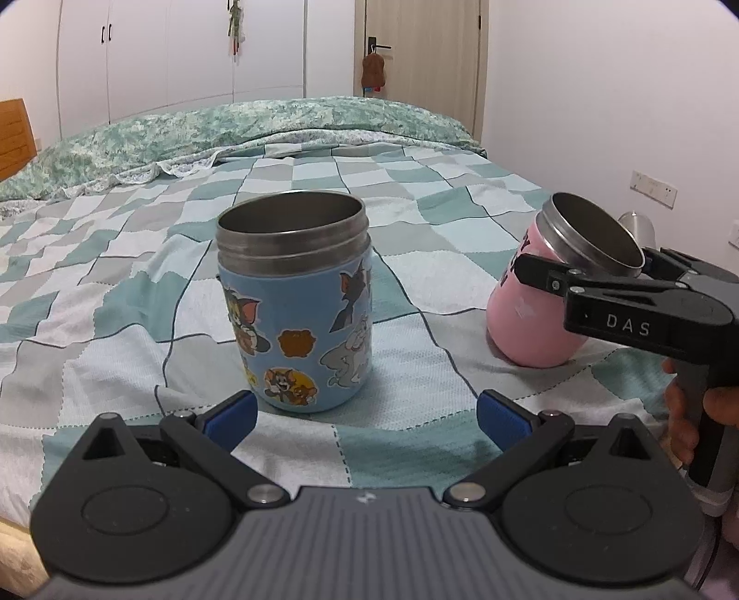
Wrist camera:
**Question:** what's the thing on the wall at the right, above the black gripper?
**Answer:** a white wall socket

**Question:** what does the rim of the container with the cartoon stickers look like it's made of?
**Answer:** shiny metal

**Question:** how far is it the pink cup near (537, 319) to the checked bedspread near (138, 299)
Report lengths in meters.
**Answer:** Roughly 0.318 m.

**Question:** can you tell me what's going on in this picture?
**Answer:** a gripper faces a bed with a patchwork-patterned cover, where a blue container with cartoon stickers stands and a pink one is tilted next to a hand-held black gripper on the right.

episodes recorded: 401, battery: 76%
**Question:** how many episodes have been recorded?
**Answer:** 401 episodes have been recorded.

**Question:** For the blue cup near (299, 313) and the surface at (554, 434), how much farther from the camera is the first, in meters?
**Answer:** Roughly 0.071 m.

**Question:** Which is more close to camera, the pink cup near (537, 319) or the checked bedspread near (138, 299)?
**Answer:** The pink cup.

